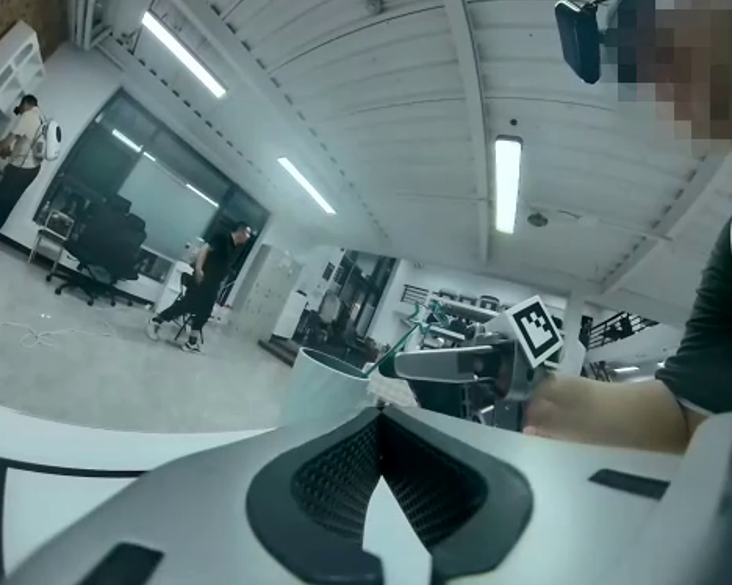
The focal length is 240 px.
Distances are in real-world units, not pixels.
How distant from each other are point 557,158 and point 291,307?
16.711ft

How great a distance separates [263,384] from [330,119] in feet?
10.497

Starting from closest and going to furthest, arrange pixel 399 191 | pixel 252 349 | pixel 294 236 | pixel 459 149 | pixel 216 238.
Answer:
pixel 459 149 → pixel 216 238 → pixel 399 191 → pixel 252 349 → pixel 294 236

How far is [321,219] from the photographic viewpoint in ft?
16.248

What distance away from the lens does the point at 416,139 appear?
7.179ft

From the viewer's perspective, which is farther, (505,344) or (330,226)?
(330,226)

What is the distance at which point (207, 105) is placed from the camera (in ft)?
8.428

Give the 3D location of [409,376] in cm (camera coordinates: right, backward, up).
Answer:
(4.2, -22.3, -8.3)

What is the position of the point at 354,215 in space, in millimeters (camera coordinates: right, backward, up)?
(-217, -4206, 1418)

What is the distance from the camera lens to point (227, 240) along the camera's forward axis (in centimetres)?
241.8

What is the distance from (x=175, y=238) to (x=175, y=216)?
0.380m

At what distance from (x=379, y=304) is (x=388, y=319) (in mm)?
472

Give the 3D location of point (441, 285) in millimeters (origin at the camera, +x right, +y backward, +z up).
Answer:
(1701, -5143, 162)

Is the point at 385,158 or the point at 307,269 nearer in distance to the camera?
the point at 385,158

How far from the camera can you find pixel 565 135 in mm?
1363

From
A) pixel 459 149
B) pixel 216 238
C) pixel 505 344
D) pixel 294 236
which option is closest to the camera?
pixel 505 344

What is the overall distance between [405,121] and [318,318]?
13.892 feet

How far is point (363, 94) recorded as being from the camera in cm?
188.1

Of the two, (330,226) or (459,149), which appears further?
(330,226)

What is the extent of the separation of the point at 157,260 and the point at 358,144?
371.6 centimetres

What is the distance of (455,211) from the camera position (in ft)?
9.957

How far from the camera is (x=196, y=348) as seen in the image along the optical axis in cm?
252.7

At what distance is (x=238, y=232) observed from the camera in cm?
249.4
